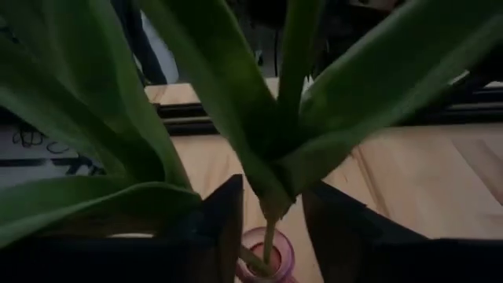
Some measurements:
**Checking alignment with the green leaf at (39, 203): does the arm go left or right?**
Looks like left.

